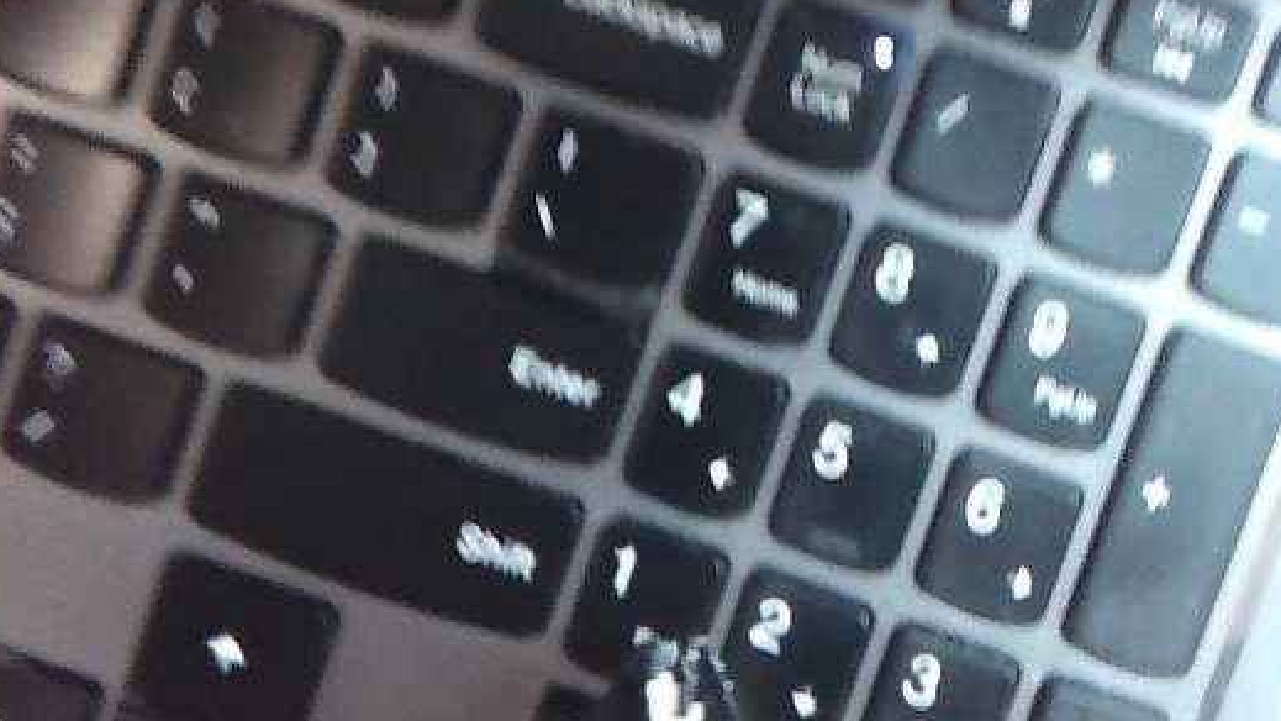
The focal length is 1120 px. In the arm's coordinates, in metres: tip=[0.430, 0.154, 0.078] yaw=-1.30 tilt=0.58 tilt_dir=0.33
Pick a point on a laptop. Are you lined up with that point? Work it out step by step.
Laptop: pixel (744, 134)
Going straight down, the gripper lands at: (690, 582)
Gap right in the image ≈ 0.004 m
Gap up in the image ≈ 0.046 m
Image right, in the arm's axes = (cos(yaw), sin(yaw)) = (cos(-1.30), sin(-1.30)) = (0.267, -0.964)
Image up, in the arm's axes = (-sin(yaw), cos(yaw)) = (0.964, 0.267)
Move = gap right · image right + gap up · image up = 0.004 · (0.267, -0.964) + 0.046 · (0.964, 0.267) = (0.045, 0.008) m
New position = tip + move = (0.430, 0.154) + (0.045, 0.008) = (0.475, 0.162) m
Length of the move = √(0.045² + 0.008²) = 0.046 m
Lined up (within 0.02 m)? 0.046 ≥ 0.02, so no
